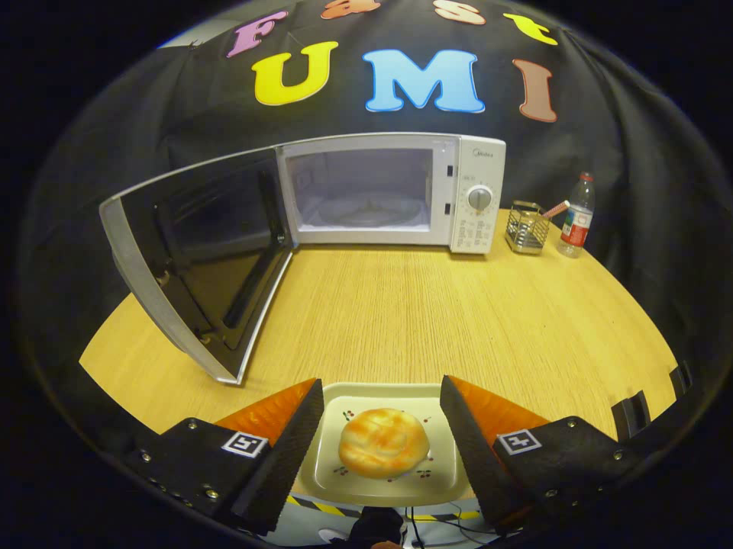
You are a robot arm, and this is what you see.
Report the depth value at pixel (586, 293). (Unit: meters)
Around 0.316 m.
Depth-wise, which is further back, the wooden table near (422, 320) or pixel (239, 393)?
The wooden table near (422, 320).
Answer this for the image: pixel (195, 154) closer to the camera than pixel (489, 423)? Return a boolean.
False
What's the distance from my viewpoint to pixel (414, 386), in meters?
Around 0.209 m.
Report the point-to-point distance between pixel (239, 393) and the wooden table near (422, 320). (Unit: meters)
Around 0.246 m.
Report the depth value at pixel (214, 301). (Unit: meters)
Around 0.215 m.
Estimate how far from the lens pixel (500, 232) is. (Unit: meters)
Around 0.519 m.
